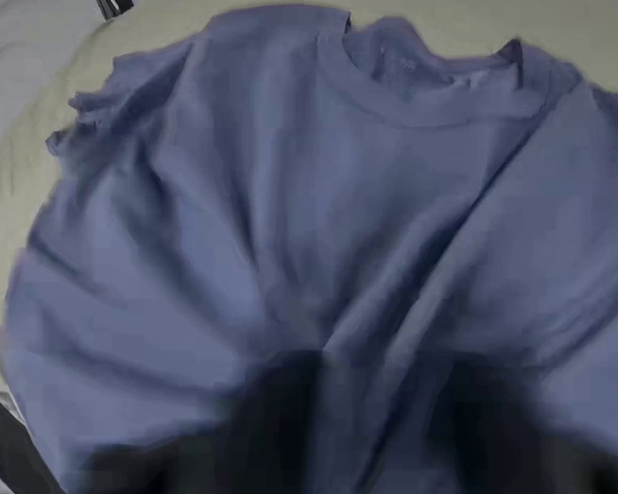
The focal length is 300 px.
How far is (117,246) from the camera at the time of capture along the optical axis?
16.4 cm

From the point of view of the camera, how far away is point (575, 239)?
119 millimetres

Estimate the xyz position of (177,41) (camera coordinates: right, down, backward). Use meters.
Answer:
(-0.141, -0.192, -0.238)

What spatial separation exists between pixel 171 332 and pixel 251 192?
8.9 centimetres

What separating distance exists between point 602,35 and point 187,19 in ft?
1.563

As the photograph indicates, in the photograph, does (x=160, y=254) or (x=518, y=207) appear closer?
(x=518, y=207)

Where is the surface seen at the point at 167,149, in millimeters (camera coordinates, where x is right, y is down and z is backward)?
(-88, -56, -169)

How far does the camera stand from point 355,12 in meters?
0.204

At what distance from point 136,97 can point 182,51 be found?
0.168 ft

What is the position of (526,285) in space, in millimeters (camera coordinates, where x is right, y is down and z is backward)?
(108, 21, -125)

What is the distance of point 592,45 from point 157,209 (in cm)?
40.6

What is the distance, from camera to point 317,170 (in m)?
0.162

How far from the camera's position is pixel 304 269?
15.0 cm

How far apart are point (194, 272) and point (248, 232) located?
3.9cm

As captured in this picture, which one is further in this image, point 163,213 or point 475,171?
point 163,213

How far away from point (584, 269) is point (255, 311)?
6.99 inches

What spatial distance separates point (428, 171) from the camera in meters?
0.147

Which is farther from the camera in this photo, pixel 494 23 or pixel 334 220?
pixel 494 23

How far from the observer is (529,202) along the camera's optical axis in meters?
0.126

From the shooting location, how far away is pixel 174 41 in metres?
0.239

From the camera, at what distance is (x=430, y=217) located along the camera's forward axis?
0.138 m
